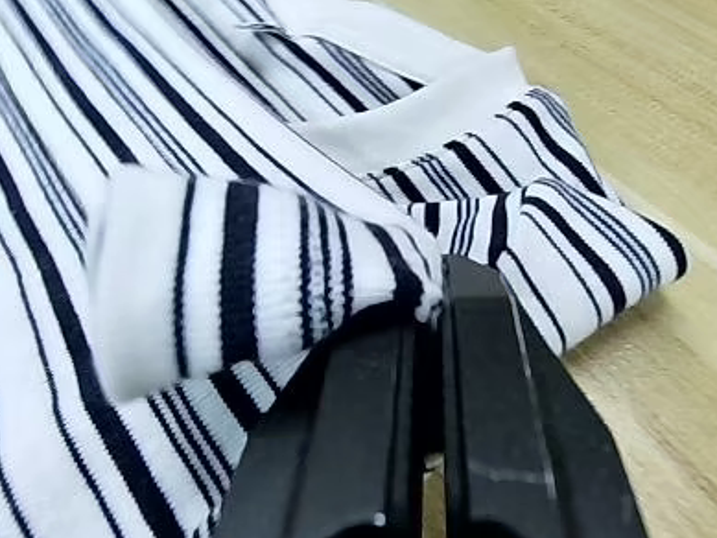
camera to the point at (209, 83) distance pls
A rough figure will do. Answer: The depth is 159 millimeters.
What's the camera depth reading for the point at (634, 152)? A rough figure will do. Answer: The camera is 144 millimeters from the point at (634, 152).
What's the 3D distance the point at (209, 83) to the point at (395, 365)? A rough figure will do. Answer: 120 millimeters or so.
